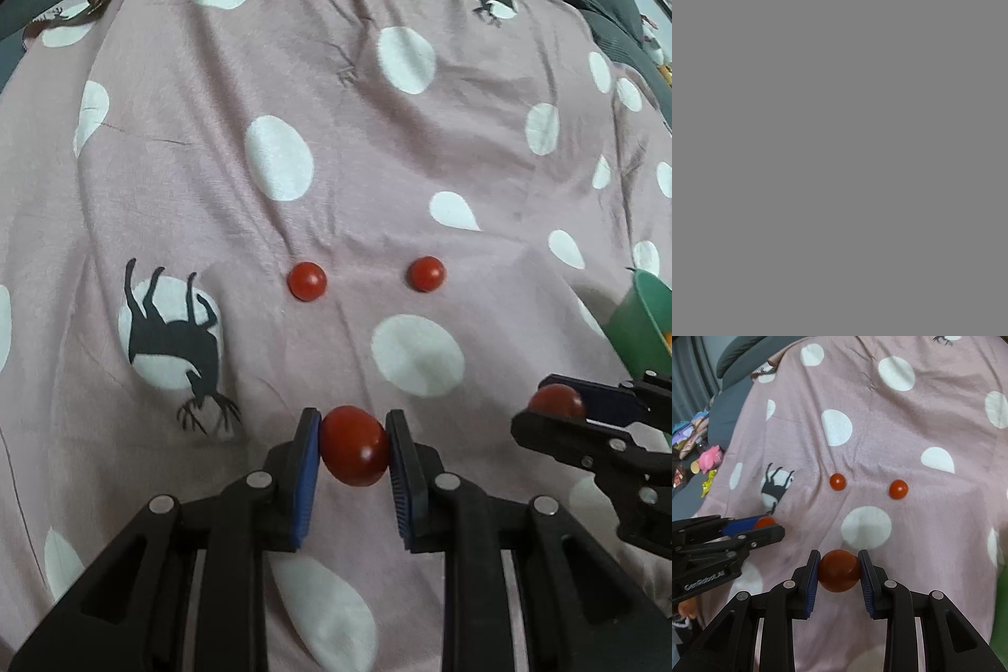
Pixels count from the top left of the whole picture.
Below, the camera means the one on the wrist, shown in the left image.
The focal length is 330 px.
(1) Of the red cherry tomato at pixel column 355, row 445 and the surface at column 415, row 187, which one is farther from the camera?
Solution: The surface at column 415, row 187
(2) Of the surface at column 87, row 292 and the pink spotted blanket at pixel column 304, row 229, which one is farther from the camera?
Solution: The pink spotted blanket at pixel column 304, row 229
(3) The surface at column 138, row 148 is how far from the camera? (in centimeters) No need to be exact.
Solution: 17 cm
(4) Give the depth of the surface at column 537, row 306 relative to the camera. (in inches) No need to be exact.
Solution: 10 in
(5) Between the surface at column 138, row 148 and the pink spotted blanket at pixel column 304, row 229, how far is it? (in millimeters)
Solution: 143 mm
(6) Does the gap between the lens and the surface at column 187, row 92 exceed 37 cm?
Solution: No
